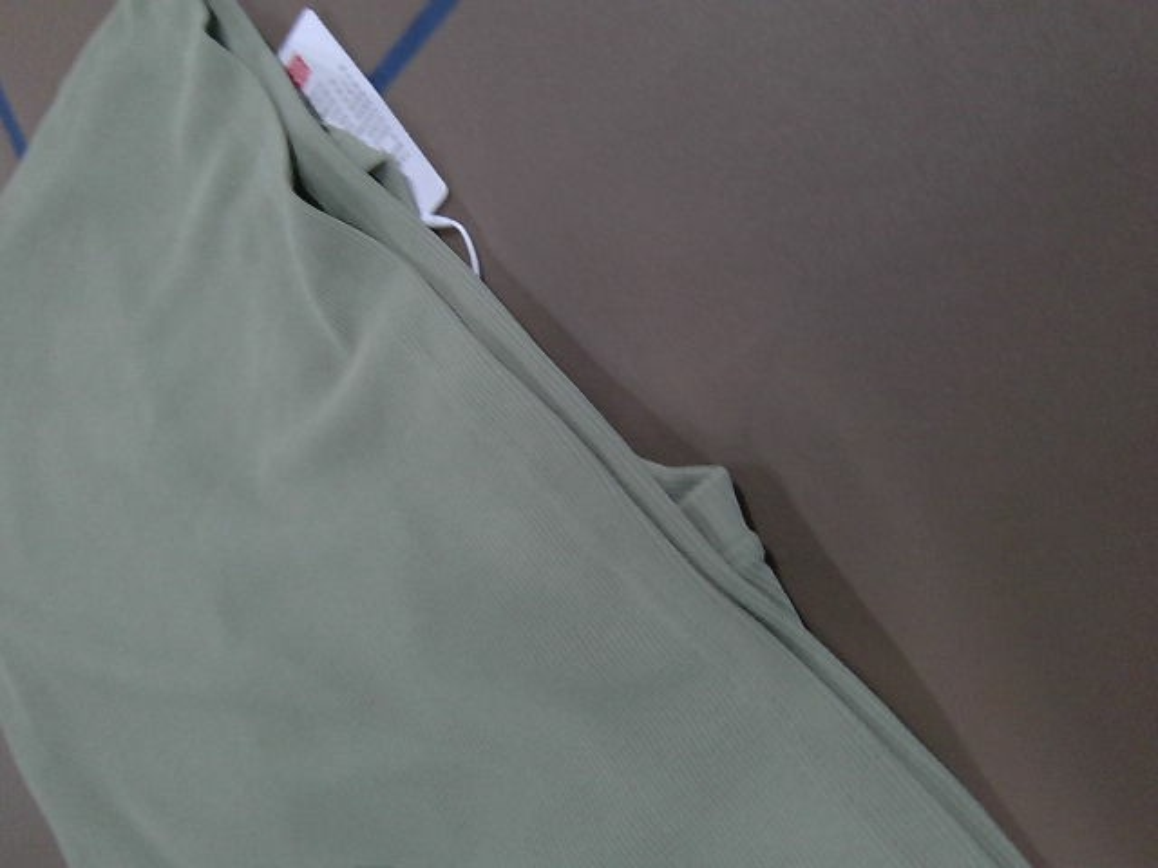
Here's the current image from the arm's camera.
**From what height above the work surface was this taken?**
approximately 223 mm

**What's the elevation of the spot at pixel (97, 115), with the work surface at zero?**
approximately 0 mm

